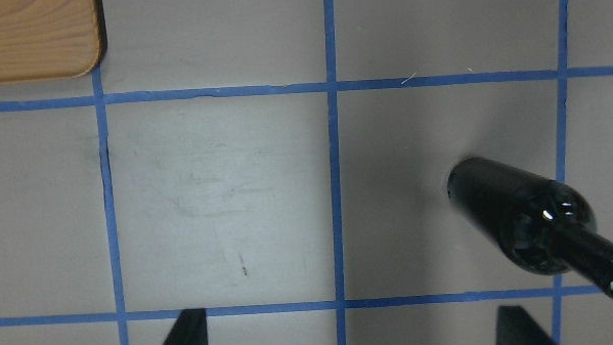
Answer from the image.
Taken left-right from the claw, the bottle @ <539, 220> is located 14.9 cm to the right.
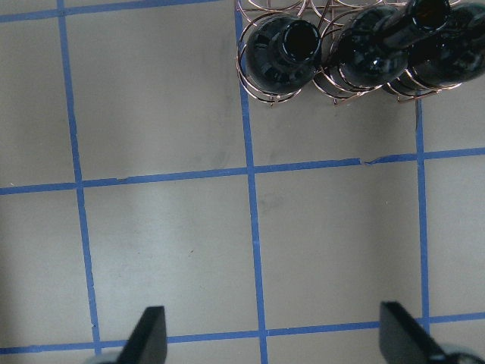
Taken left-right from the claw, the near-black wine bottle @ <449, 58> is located 17.6 cm to the right.
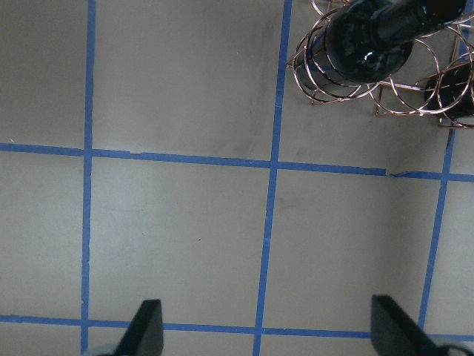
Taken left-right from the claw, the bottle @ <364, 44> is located 8.3 cm to the right.
